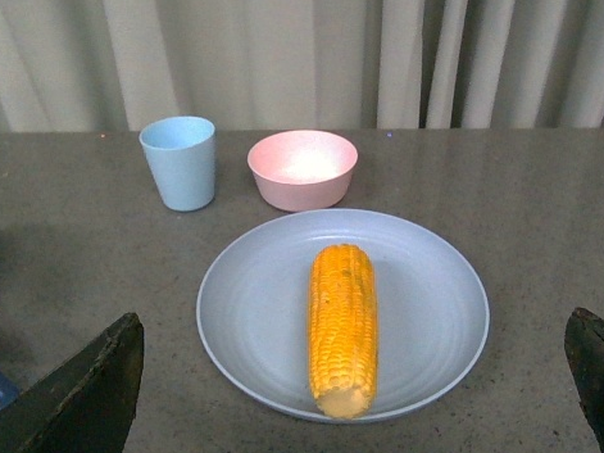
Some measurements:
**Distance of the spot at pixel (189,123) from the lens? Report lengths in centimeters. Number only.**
55.9

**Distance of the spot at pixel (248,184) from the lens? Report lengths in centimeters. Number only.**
60.1

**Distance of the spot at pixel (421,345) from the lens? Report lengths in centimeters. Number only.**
39.0

